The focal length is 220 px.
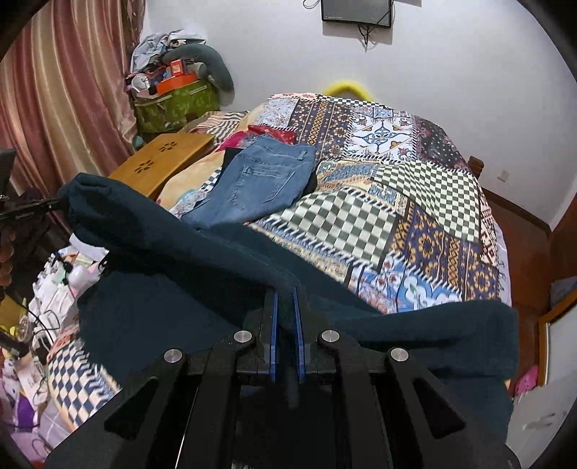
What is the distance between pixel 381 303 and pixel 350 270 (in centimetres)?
6.4

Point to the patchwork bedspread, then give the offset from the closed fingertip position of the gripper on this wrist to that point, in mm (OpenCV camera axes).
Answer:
(415, 188), offset (259, -137, 242)

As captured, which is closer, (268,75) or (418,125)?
(418,125)

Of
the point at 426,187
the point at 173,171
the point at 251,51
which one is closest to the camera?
the point at 426,187

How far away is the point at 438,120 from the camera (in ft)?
3.265

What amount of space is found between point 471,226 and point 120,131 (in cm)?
201.9

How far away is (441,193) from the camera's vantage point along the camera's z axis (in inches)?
15.50

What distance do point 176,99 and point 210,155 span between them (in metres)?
0.958

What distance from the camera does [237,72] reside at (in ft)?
4.173

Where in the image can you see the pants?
(173, 253)

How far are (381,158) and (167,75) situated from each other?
1.497 meters

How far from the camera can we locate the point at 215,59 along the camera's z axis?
3.646ft

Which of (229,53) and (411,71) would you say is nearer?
(411,71)

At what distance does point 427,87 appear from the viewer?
87.5 cm

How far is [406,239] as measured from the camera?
316 millimetres

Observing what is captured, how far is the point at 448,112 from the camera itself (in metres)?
0.921

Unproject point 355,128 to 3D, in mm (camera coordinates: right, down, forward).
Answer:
(218, -331, 583)

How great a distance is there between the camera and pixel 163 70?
1116 millimetres

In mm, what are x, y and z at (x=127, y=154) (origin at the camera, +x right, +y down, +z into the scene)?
(-1196, -653, 1328)
